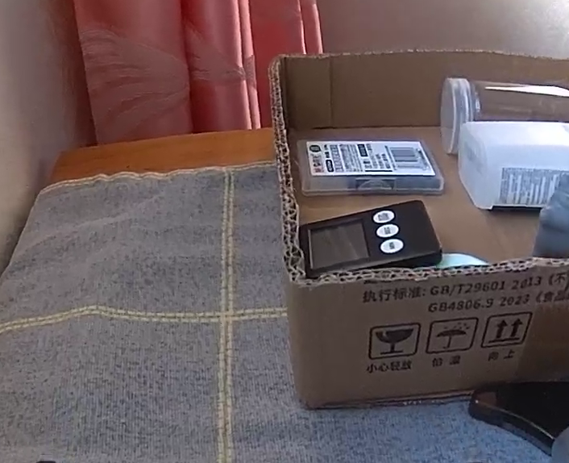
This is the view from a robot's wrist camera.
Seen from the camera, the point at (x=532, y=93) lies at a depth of 38.2 cm.
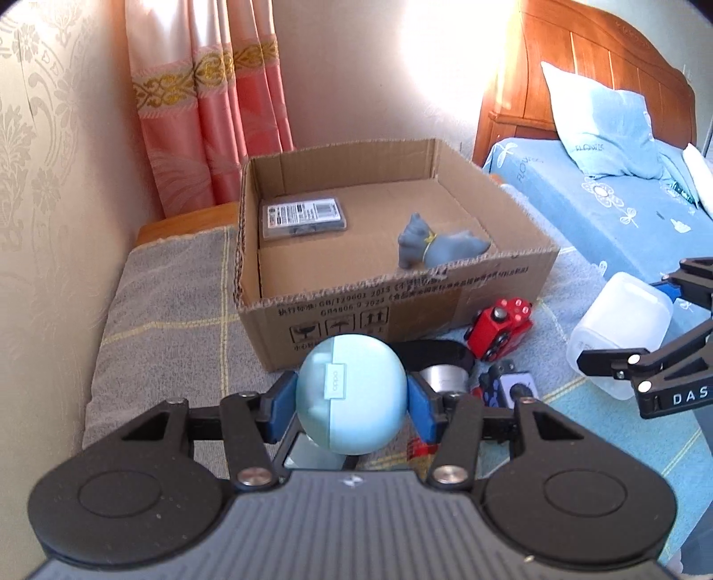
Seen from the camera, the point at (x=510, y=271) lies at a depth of 23.2 cm.
